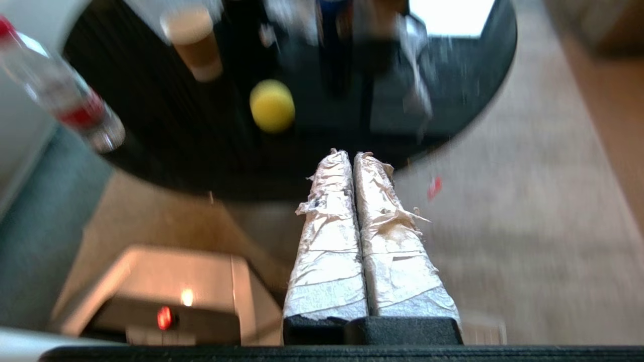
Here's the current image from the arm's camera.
Of the tennis ball at [271, 106] and the surface at [94, 176], which is a longer way from the camera?
a) the surface at [94, 176]
b) the tennis ball at [271, 106]
a)
What distance separates the surface at [540, 129] from the camera?
a) 102 cm
b) 189 cm
c) 353 cm
a)
What depth would a depth sensor at the camera report for the surface at [134, 66]?
a) 39 cm
b) 24 cm
c) 14 cm
d) 63 cm
d)
